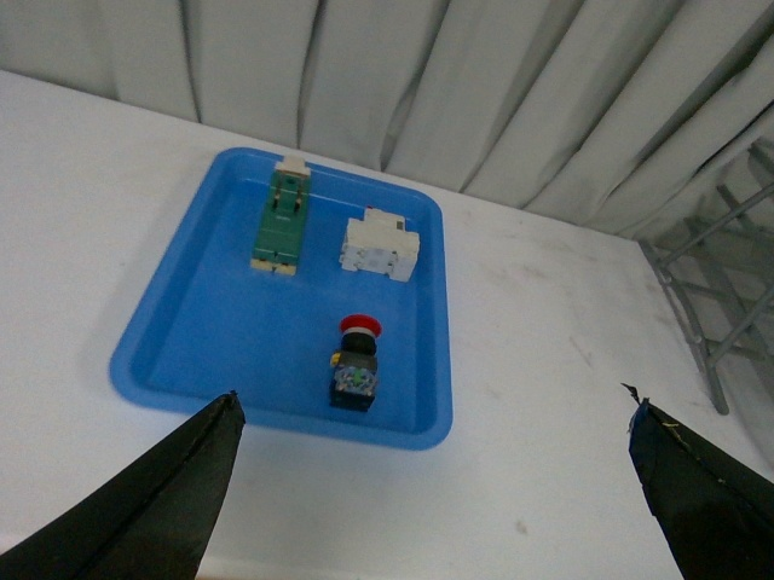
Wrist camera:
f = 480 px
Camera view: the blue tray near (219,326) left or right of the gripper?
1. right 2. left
2.
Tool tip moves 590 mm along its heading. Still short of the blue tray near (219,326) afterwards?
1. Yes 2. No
2.
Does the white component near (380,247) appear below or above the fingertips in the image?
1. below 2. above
2.
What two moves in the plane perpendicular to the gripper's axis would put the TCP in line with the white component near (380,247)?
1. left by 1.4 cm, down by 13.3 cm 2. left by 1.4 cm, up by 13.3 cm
1.
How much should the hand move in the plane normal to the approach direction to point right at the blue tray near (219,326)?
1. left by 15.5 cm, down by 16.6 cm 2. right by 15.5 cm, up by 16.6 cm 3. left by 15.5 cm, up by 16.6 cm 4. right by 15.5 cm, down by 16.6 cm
1.
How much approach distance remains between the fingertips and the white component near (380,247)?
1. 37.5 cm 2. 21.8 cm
1.
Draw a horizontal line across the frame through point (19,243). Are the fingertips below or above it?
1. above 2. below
2.
